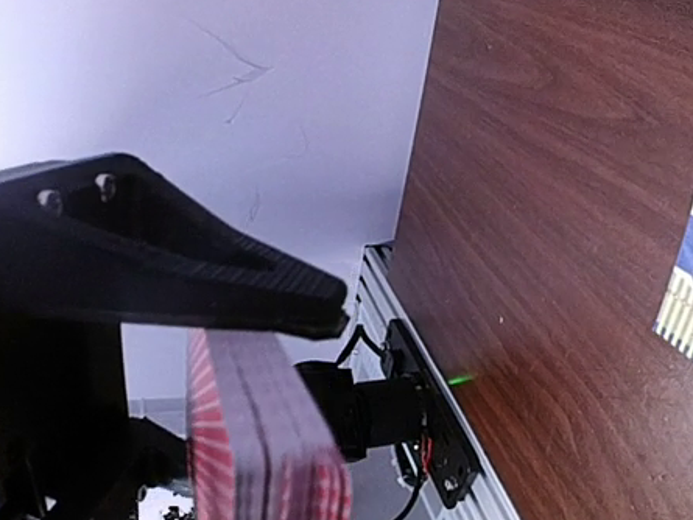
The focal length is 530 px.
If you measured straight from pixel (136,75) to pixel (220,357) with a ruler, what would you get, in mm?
460

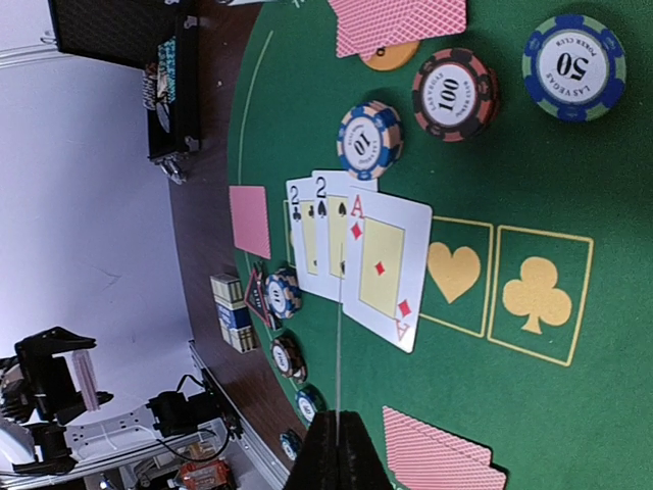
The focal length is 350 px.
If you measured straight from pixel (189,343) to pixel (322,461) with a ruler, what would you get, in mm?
863

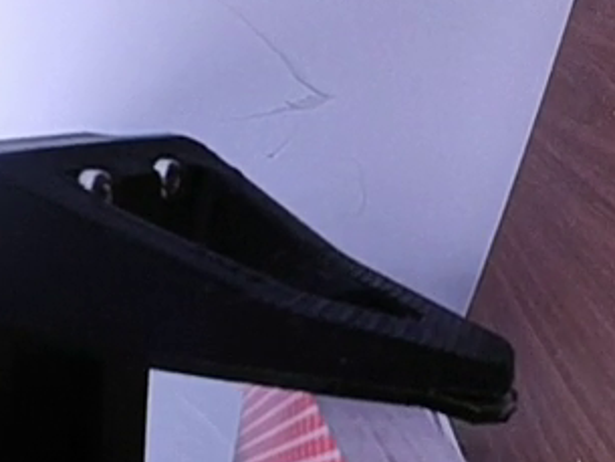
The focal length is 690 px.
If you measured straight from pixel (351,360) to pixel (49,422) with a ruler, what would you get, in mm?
65

